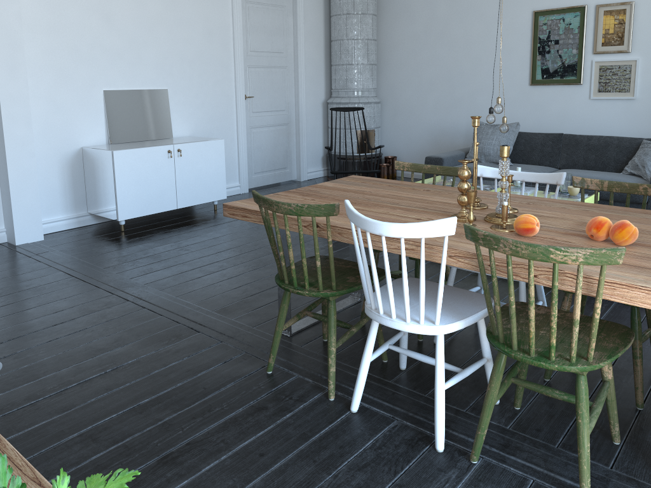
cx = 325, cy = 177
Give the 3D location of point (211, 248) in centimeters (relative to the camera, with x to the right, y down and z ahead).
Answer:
(-90, 56, 441)

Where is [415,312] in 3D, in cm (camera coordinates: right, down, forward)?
(33, 49, 204)

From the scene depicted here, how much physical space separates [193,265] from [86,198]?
180 centimetres

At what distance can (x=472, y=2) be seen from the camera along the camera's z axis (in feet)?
21.8

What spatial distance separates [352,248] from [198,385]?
1222mm

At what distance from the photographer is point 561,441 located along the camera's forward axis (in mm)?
2010

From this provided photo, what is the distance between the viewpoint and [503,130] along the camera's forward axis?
174 inches

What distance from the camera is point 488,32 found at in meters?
6.57

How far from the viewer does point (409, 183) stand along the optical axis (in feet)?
10.2

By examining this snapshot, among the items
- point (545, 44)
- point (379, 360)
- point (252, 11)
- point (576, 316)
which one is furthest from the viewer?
point (252, 11)

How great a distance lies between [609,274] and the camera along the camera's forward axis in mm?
1606

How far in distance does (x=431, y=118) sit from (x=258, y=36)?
2.42 meters

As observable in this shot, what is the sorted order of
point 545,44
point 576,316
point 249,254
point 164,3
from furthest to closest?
point 545,44, point 164,3, point 249,254, point 576,316

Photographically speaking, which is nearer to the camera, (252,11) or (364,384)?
(364,384)

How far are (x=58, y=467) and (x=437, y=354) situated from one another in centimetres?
135

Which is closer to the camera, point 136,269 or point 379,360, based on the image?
point 379,360

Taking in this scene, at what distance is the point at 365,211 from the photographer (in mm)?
2456

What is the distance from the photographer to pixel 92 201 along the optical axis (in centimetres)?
511

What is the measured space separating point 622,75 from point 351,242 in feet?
15.7

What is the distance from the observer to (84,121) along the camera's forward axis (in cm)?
510

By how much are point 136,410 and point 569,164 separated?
491 cm

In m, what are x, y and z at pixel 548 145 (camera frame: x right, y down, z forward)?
(2.35, -0.33, 5.90)

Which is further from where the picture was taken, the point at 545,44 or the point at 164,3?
the point at 545,44
